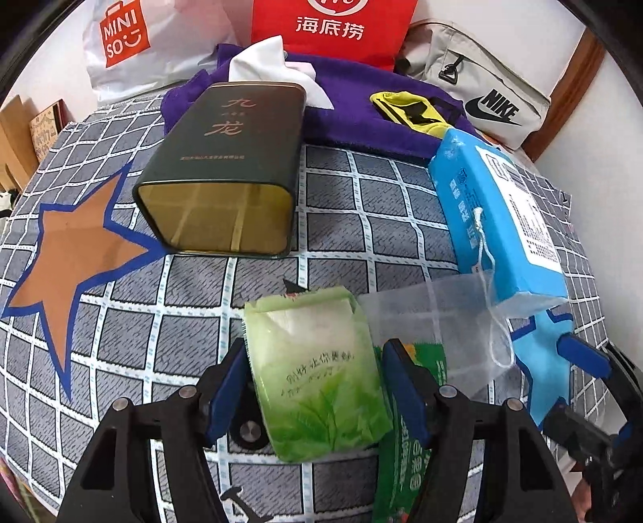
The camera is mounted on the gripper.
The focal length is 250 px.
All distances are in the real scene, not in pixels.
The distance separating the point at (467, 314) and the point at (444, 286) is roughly 2.7cm.
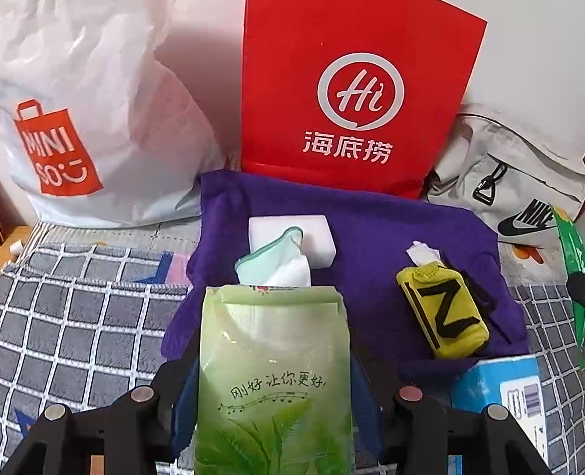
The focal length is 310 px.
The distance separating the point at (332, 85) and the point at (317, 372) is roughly 25.4cm.
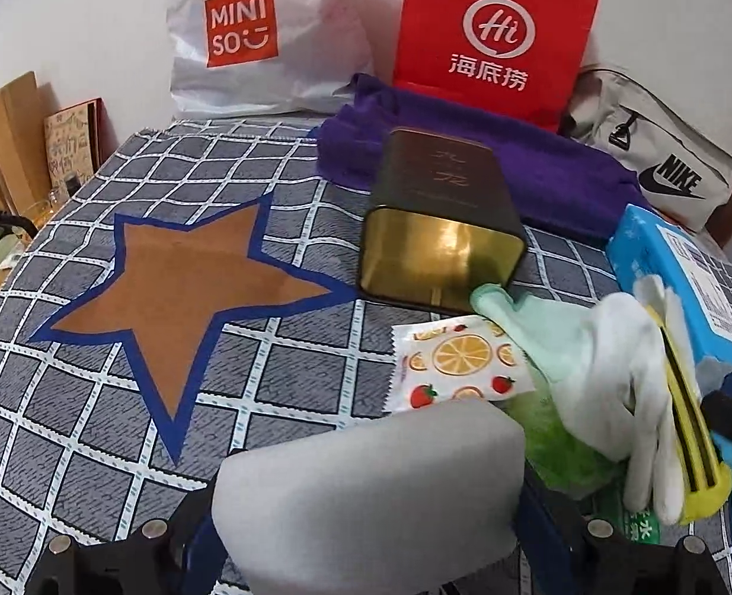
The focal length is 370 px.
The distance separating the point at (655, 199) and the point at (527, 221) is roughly 33.2cm.
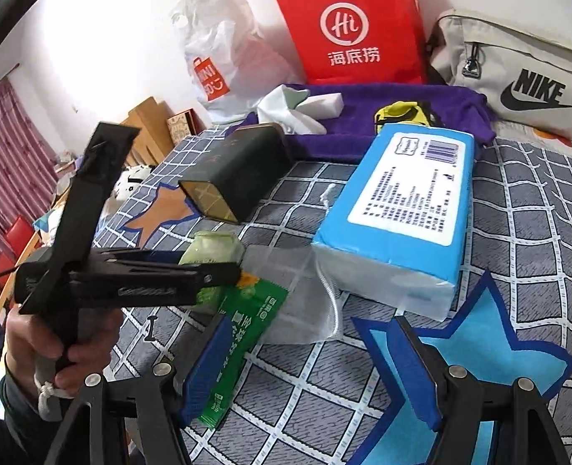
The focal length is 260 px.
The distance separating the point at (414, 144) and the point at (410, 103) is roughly 14.5cm.
